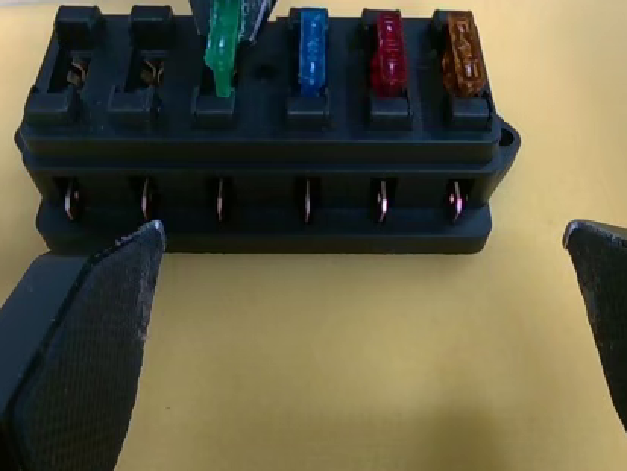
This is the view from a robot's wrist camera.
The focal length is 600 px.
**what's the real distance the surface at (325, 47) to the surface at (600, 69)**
86 mm

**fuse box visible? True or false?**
true

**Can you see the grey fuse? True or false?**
false

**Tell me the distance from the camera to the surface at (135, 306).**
87 mm

